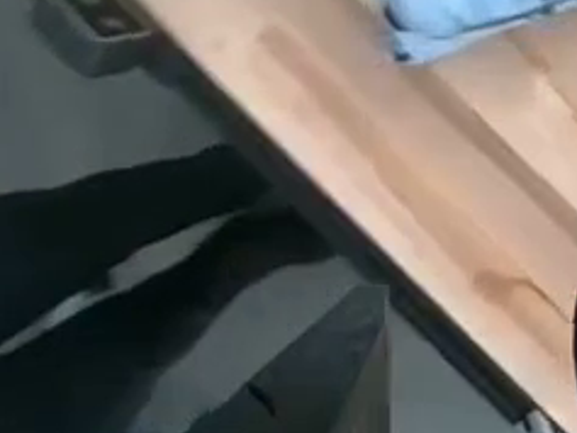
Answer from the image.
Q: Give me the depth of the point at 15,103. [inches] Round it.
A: 66
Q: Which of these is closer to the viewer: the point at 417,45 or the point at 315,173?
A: point at 417,45
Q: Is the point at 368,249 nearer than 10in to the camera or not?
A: No.
